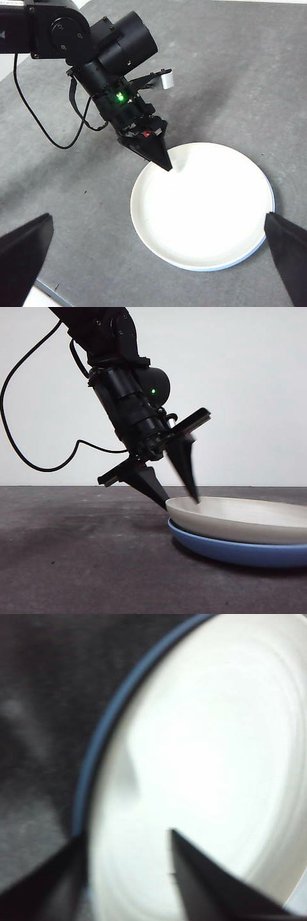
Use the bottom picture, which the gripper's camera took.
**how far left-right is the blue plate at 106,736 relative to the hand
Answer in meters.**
left 0.012m

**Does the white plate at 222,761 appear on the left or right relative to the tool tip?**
right

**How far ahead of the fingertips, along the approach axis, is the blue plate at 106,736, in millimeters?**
29mm

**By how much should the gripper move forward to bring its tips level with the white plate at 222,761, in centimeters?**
5.7cm

